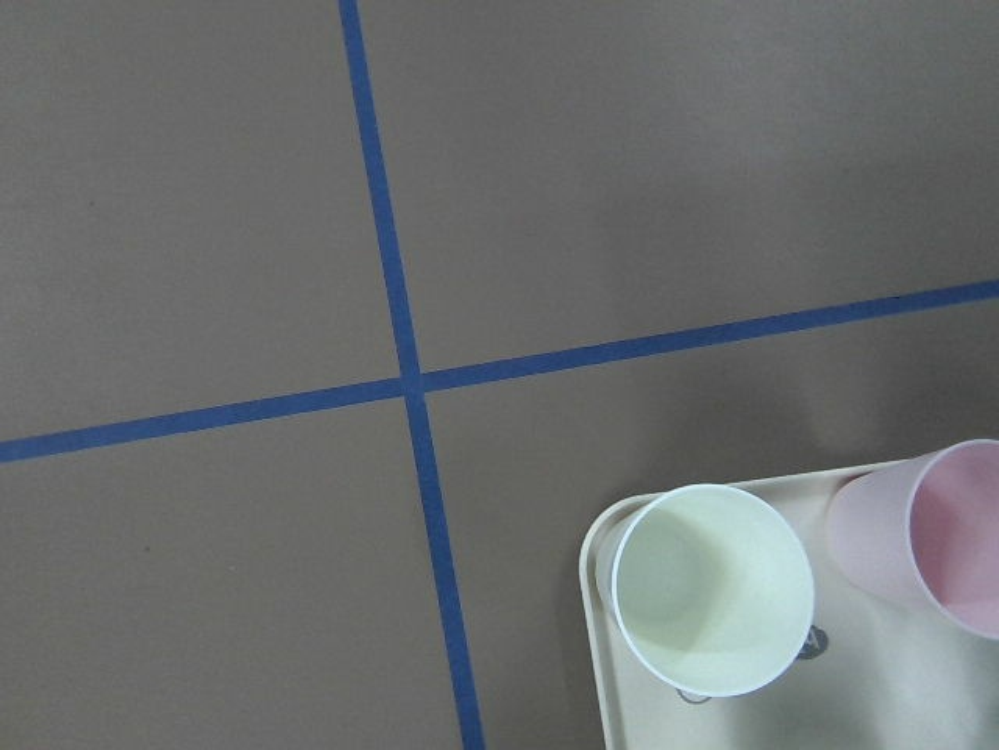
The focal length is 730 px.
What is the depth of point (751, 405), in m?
0.374
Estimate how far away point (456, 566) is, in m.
0.351
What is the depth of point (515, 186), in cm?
39.3
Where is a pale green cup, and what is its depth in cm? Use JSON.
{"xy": [714, 588], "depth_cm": 35.1}
